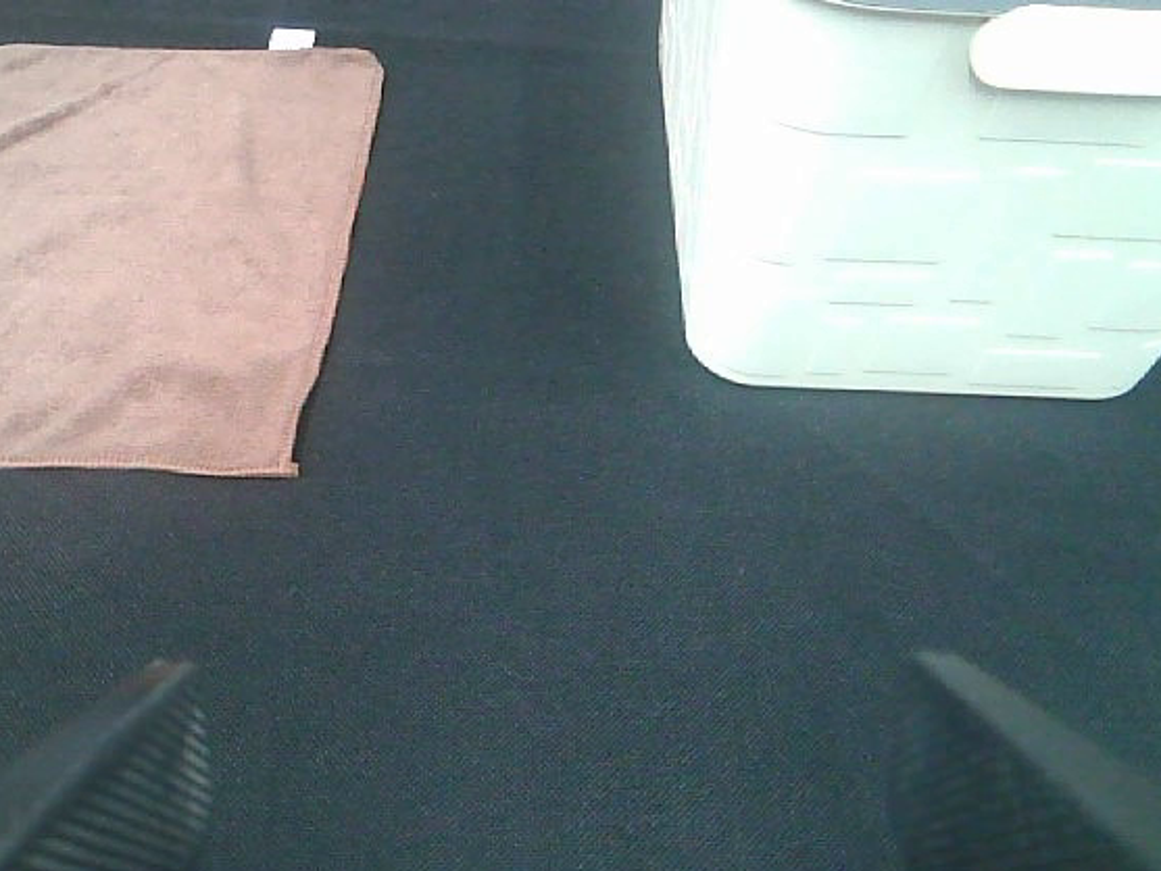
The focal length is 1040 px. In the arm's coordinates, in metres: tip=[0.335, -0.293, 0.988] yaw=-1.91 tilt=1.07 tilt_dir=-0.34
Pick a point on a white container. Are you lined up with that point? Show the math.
White container: at (932, 203)
Where the gripper would land if it went straight down: below the image
Gap right in the image: about 0.134 m
Gap up in the image: about 0.237 m
Image right, in the arm's axes = (cos(yaw), sin(yaw)) = (cos(-1.91), sin(-1.91)) = (-0.333, -0.943)
Image up, in the arm's axes = (-sin(yaw), cos(yaw)) = (0.943, -0.333)
Move = gap right * image right + gap up * image up = 0.134 * (-0.333, -0.943) + 0.237 * (0.943, -0.333) = (0.179, -0.205) m
Target = tip + move = (0.335, -0.293) + (0.179, -0.205) = (0.514, -0.498) m
Length of the move = sqrt(0.179^2 + (-0.205)^2) = 0.272 m
Lined up (within 0.02 m)? 0.272 >= 0.02, so no
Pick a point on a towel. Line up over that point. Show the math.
Towel: at (117, 224)
Where the gripper would land if it went straight down: below the image
Gap right in the image: about -0.192 m
Gap up in the image: about 0.353 m
Image right, in the arm's axes = (cos(yaw), sin(yaw)) = (cos(-1.91), sin(-1.91)) = (-0.333, -0.943)
Image up, in the arm's axes = (-sin(yaw), cos(yaw)) = (0.943, -0.333)
Move = gap right * image right + gap up * image up = -0.192 * (-0.333, -0.943) + 0.353 * (0.943, -0.333) = (0.397, 0.064) m
Target = tip + move = (0.335, -0.293) + (0.397, 0.064) = (0.732, -0.229) m
Length of the move = sqrt(0.397^2 + 0.064^2) = 0.402 m
Lined up before the move (within 0.02 m)? 0.402 >= 0.02, so no
